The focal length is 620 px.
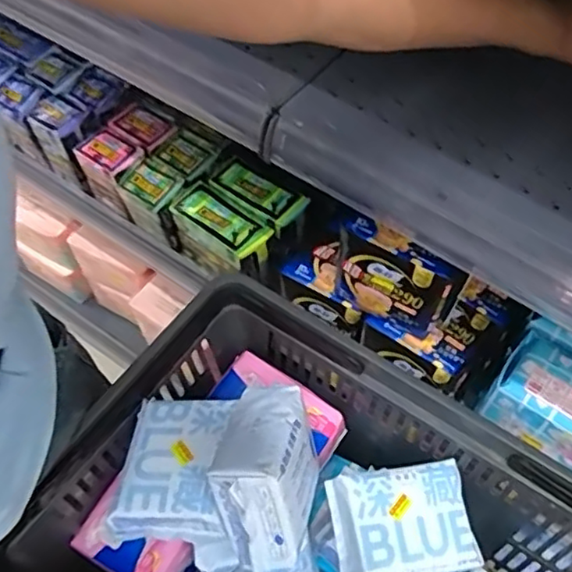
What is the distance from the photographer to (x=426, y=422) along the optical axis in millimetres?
541

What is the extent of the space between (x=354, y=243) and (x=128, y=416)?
0.26 m

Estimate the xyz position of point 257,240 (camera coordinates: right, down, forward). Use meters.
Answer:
(-0.031, -0.052, 0.732)

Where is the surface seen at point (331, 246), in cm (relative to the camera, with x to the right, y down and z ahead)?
(5.2, -4.5, 71.0)

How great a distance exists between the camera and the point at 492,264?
0.46 meters

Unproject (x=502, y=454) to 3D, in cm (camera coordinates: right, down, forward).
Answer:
(18.4, 14.3, 51.3)

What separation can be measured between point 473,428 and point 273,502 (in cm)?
19.1

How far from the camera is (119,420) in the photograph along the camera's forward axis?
0.54 meters

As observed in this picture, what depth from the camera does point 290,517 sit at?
44.6cm

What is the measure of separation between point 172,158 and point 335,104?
0.33 m

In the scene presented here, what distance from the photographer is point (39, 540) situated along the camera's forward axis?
0.50 m

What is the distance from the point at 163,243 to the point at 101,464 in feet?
1.19

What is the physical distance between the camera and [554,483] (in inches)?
19.32

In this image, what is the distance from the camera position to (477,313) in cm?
66.5

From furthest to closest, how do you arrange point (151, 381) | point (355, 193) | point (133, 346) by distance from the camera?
point (133, 346)
point (151, 381)
point (355, 193)

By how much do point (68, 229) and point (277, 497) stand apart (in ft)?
2.43

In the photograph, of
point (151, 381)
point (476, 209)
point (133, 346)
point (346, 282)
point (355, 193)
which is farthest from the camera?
point (133, 346)

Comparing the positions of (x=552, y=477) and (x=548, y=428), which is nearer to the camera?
(x=552, y=477)

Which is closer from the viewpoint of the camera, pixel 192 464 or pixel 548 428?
pixel 192 464

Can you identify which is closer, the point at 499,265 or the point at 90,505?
the point at 499,265

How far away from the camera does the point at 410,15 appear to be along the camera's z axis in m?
0.38

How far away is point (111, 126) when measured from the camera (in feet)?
2.70

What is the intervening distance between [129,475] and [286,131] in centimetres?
30.0
